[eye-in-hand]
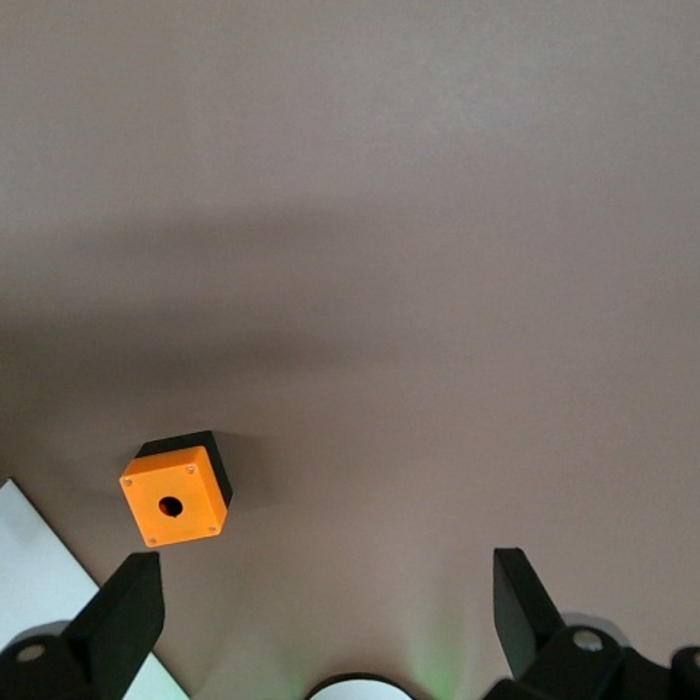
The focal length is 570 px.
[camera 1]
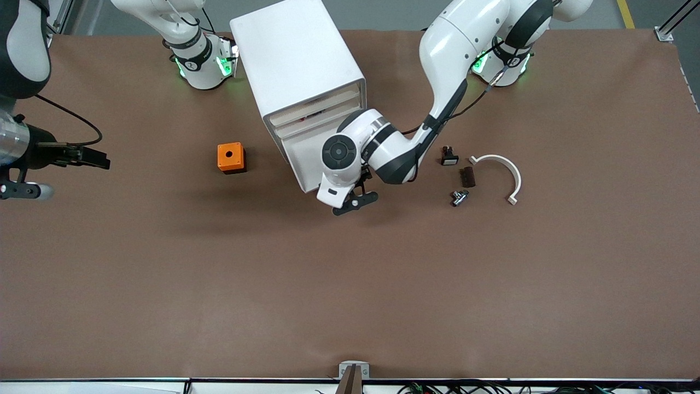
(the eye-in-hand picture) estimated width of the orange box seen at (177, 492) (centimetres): 9.3
